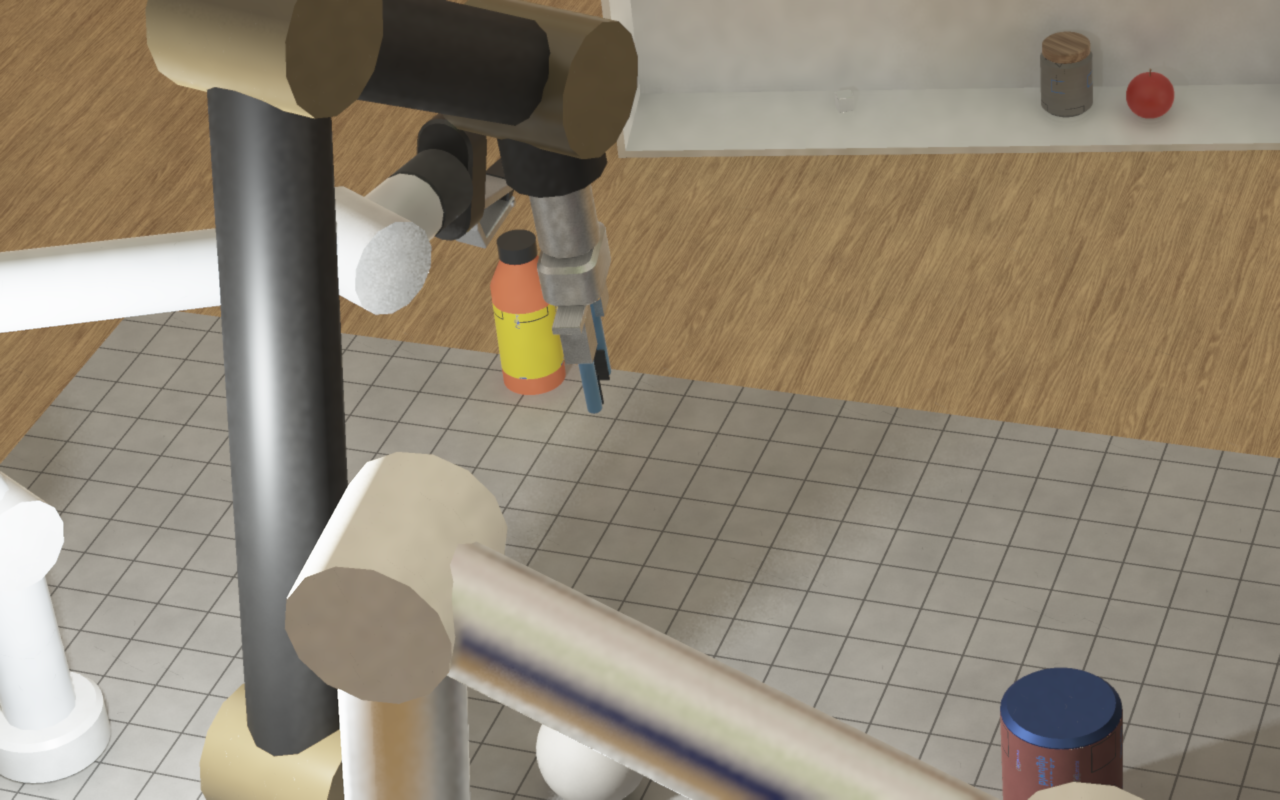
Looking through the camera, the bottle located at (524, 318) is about 237 cm away.
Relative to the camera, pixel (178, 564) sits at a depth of 227 cm.
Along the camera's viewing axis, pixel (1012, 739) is 189 cm out.
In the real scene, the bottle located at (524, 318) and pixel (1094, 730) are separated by 66 cm, point to point.
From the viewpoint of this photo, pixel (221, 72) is 167 cm away.
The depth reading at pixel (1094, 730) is 187 cm.
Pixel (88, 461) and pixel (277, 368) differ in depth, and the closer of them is pixel (277, 368).
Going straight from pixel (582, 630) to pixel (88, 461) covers 91 cm.
